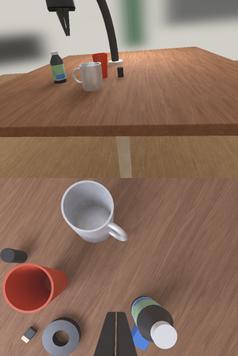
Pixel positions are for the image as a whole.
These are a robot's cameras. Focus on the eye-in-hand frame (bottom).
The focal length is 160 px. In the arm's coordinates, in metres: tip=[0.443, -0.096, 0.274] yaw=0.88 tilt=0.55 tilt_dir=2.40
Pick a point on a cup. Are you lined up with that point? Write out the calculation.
Cup: at (32, 287)
Spot straight below the gripper: (114, 287)
Gap right in the image ~ -0.145 m
Gap up in the image ~ 0.004 m
Image right, in the arm's axes = (cos(yaw), sin(yaw)) = (cos(0.88), sin(0.88)) = (0.637, 0.771)
Image up, in the arm's axes = (-sin(yaw), cos(yaw)) = (-0.771, 0.637)
Move = gap right * image right + gap up * image up = -0.145 * (0.637, 0.771) + 0.004 * (-0.771, 0.637) = (-0.095, -0.109) m
New position = tip + move = (0.443, -0.096) + (-0.095, -0.109) = (0.348, -0.205) m
Length of the move = sqrt((-0.095)**2 + (-0.109)**2) = 0.145 m
Lined up (within 0.02 m)? 0.145 >= 0.02, so no
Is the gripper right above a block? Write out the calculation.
Block: at (139, 339)
Spot straight below the gripper: (114, 287)
Gap right in the image ~ 0.048 m
Gap up in the image ~ -0.094 m
Image right, in the arm's axes = (cos(yaw), sin(yaw)) = (cos(0.88), sin(0.88)) = (0.637, 0.771)
Image up, in the arm's axes = (-sin(yaw), cos(yaw)) = (-0.771, 0.637)
Move = gap right * image right + gap up * image up = 0.048 * (0.637, 0.771) + (-0.094) * (-0.771, 0.637) = (0.103, -0.023) m
New position = tip + move = (0.443, -0.096) + (0.103, -0.023) = (0.546, -0.119) m
Length of the move = sqrt(0.103**2 + (-0.023)**2) = 0.106 m
Lined up (within 0.02 m)? 0.106 >= 0.02, so no
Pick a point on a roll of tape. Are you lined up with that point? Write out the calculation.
Roll of tape: at (55, 343)
Spot straight below the gripper: (114, 287)
Gap right in the image ~ -0.113 m
Gap up in the image ~ -0.111 m
Image right, in the arm's axes = (cos(yaw), sin(yaw)) = (cos(0.88), sin(0.88)) = (0.637, 0.771)
Image up, in the arm's axes = (-sin(yaw), cos(yaw)) = (-0.771, 0.637)
Move = gap right * image right + gap up * image up = -0.113 * (0.637, 0.771) + (-0.111) * (-0.771, 0.637) = (0.014, -0.158) m
New position = tip + move = (0.443, -0.096) + (0.014, -0.158) = (0.457, -0.254) m
Length of the move = sqrt(0.014**2 + (-0.158)**2) = 0.159 m
Lined up (within 0.02 m)? 0.159 >= 0.02, so no
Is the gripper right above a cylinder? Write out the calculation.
Cylinder: at (13, 256)
Spot straight below the gripper: (114, 287)
Gap right in the image ~ -0.180 m
Gap up in the image ~ 0.059 m
Image right, in the arm's axes = (cos(yaw), sin(yaw)) = (cos(0.88), sin(0.88)) = (0.637, 0.771)
Image up, in the arm's axes = (-sin(yaw), cos(yaw)) = (-0.771, 0.637)
Move = gap right * image right + gap up * image up = -0.180 * (0.637, 0.771) + 0.059 * (-0.771, 0.637) = (-0.160, -0.101) m
New position = tip + move = (0.443, -0.096) + (-0.160, -0.101) = (0.283, -0.197) m
Length of the move = sqrt((-0.160)**2 + (-0.101)**2) = 0.189 m
Lined up (within 0.02 m)? 0.189 >= 0.02, so no
